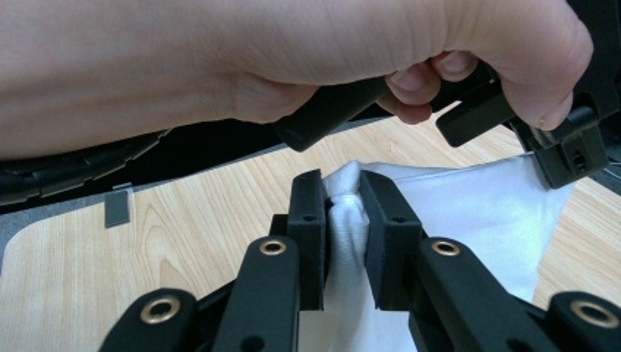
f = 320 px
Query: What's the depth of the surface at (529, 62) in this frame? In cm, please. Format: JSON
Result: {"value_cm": 6.0}
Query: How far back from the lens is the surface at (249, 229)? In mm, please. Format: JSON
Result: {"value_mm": 308}
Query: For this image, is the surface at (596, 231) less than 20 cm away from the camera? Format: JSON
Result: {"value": false}
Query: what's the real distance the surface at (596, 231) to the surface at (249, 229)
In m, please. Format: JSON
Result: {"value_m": 0.358}
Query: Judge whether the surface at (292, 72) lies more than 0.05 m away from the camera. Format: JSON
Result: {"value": true}
